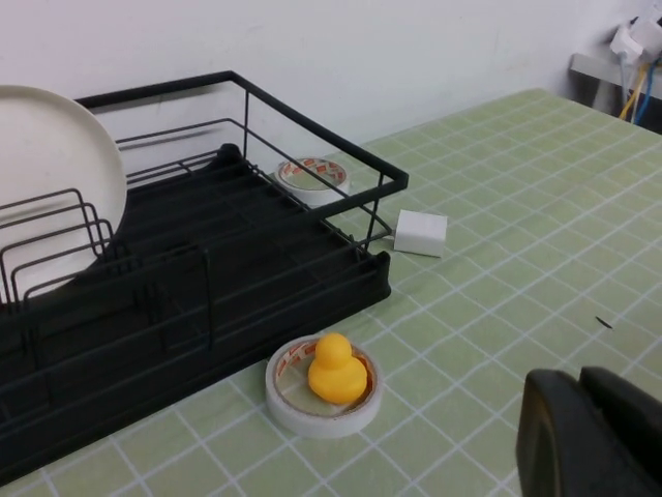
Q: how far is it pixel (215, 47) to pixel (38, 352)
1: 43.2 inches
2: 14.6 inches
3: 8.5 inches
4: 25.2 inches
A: 2: 14.6 inches
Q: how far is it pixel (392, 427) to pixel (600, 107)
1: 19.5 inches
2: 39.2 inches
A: 2: 39.2 inches
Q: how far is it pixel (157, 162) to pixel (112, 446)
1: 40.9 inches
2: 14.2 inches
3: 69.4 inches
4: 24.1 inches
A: 2: 14.2 inches
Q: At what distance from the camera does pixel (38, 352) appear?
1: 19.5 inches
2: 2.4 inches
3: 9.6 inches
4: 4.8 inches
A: 1: 19.5 inches
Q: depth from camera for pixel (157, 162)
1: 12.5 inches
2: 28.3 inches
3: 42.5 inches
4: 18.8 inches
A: 2: 28.3 inches
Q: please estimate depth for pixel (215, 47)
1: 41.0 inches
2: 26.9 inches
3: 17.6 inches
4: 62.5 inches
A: 2: 26.9 inches
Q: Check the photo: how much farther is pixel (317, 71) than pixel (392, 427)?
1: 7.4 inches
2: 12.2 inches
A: 2: 12.2 inches
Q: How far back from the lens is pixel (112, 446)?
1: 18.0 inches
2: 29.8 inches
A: 1: 18.0 inches
